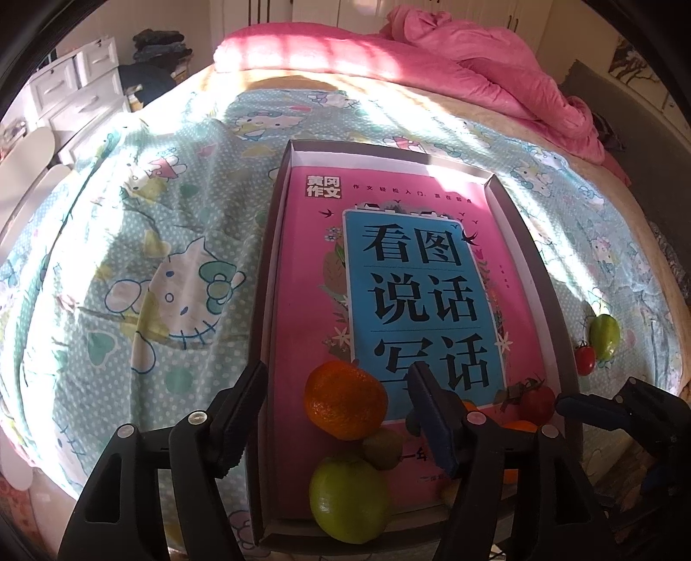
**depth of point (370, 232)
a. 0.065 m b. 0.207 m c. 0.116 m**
b

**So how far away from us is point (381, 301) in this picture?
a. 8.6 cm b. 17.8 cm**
b

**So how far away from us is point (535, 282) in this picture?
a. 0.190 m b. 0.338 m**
a

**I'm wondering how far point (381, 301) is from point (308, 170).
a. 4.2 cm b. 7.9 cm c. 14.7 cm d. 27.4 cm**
c

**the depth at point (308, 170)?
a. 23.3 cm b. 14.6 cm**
a

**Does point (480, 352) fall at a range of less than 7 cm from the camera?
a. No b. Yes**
a

